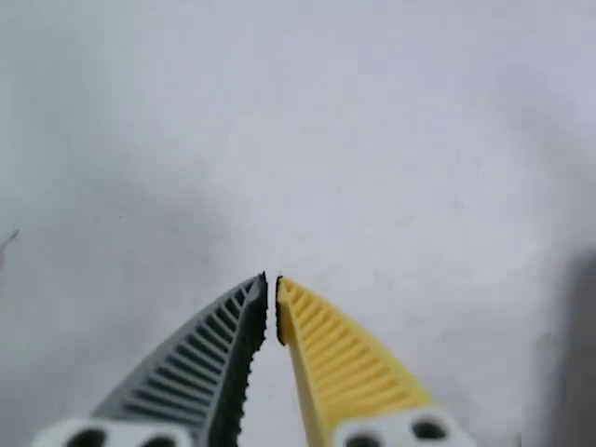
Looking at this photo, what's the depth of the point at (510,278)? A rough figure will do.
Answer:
18 centimeters
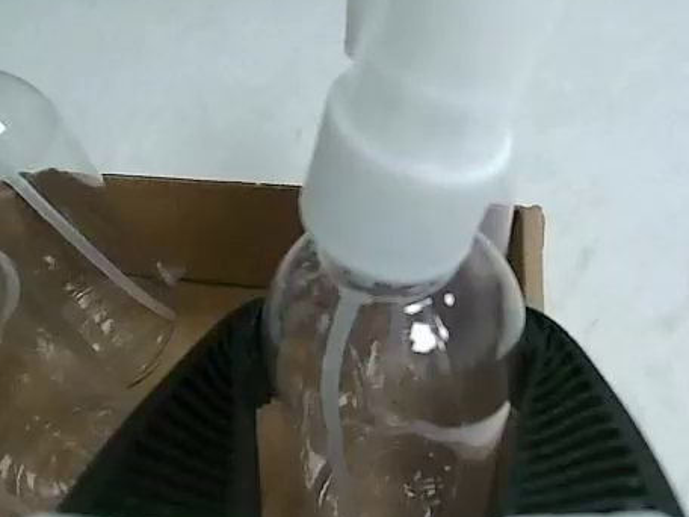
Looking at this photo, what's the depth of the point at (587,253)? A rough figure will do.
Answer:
24 centimeters
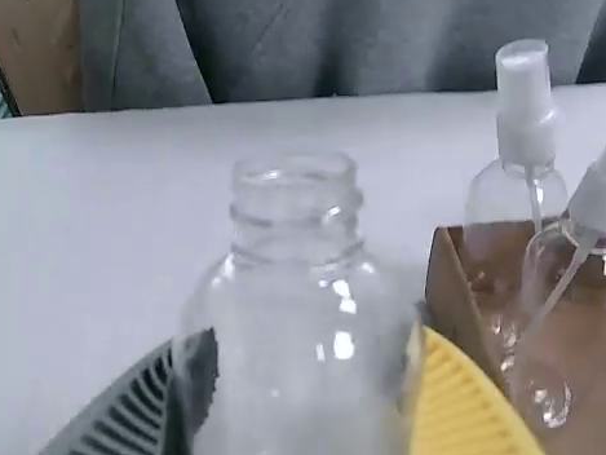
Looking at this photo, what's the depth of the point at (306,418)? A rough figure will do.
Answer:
12 centimeters
